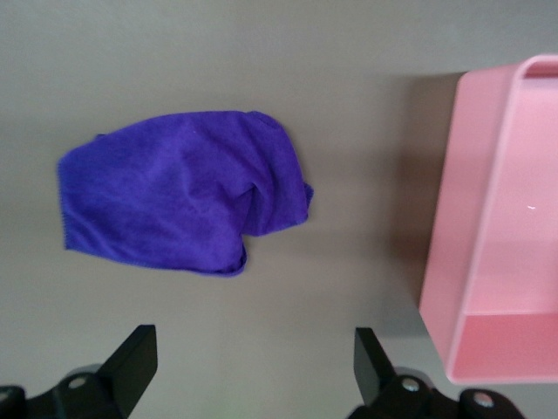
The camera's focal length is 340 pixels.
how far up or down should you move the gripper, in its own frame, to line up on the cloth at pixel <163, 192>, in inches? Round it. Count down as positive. -2
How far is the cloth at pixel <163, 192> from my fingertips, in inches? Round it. 10
